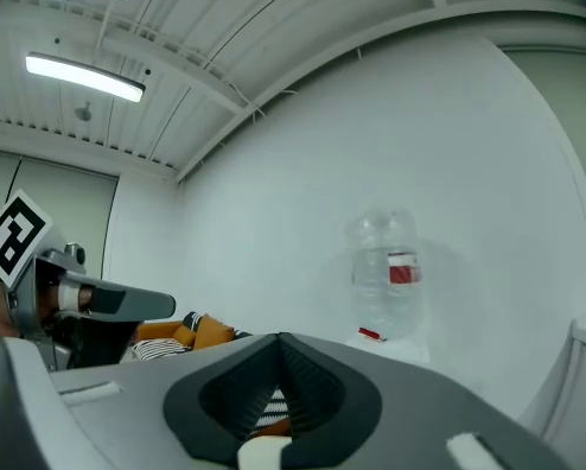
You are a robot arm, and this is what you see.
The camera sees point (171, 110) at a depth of 63.1 inches.
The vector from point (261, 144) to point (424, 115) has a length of 51.9 inches.
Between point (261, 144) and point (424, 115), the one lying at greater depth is point (261, 144).
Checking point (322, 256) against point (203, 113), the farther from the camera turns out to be point (203, 113).
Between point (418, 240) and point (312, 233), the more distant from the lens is point (312, 233).
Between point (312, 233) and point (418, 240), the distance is 22.4 inches.
